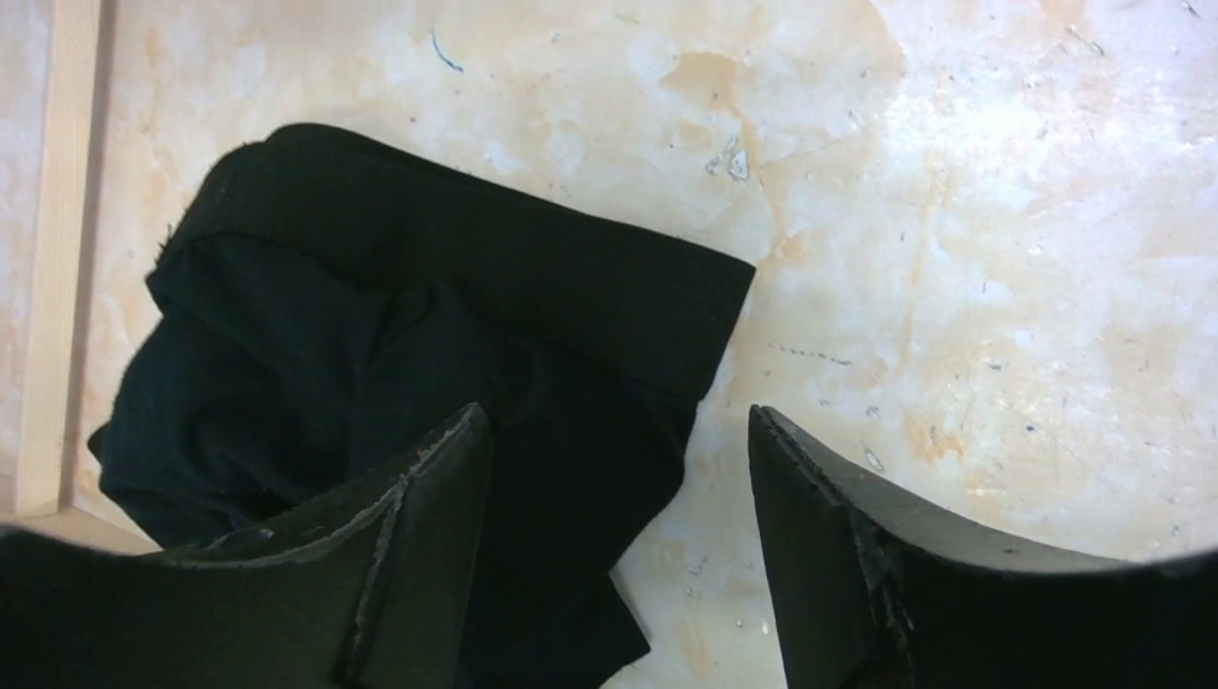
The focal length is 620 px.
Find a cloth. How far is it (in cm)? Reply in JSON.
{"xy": [382, 293], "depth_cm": 16.2}
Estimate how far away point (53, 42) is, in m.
0.232
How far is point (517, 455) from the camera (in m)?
0.154
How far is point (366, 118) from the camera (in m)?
0.205
